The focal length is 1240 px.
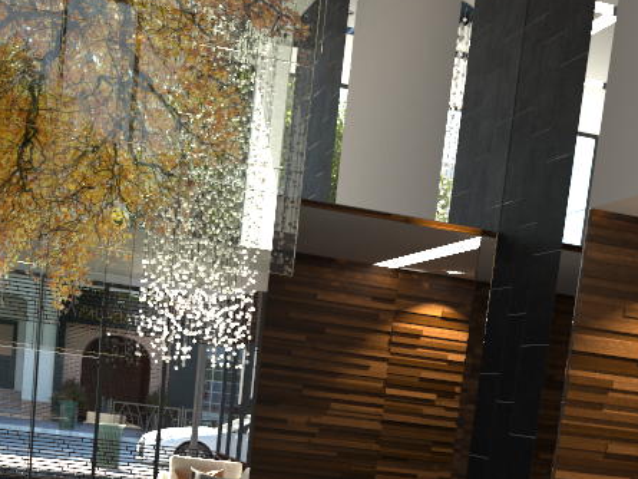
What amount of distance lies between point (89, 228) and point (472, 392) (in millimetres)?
2966

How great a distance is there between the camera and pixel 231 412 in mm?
8150

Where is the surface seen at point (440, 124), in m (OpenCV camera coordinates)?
(0.80, -0.71, 8.68)

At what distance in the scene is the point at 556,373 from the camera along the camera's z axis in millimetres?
7400

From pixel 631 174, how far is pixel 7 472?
4.10 meters

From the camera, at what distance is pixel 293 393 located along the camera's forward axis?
36.9 feet

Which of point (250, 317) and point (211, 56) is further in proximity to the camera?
point (250, 317)

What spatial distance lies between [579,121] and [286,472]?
15.5 feet

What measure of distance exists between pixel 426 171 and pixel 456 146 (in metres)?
0.26

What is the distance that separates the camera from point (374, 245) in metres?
10.3

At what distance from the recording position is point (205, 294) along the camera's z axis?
819 centimetres

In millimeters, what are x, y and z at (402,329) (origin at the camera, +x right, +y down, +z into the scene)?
(751, 784, 11527)

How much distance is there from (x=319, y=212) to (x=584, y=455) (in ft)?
8.76

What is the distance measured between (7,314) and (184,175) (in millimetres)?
1235

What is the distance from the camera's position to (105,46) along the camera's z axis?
7.25 meters

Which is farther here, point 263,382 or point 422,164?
point 263,382

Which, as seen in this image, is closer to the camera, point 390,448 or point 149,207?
point 149,207

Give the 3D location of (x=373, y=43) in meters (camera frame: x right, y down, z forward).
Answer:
(0.35, -1.18, 8.61)

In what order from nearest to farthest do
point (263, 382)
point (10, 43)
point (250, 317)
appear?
point (10, 43), point (250, 317), point (263, 382)

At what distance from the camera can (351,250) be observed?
1074 centimetres

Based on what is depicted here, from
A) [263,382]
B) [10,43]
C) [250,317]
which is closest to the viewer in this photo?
[10,43]

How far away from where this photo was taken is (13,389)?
25.7 ft

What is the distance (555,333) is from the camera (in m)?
7.53
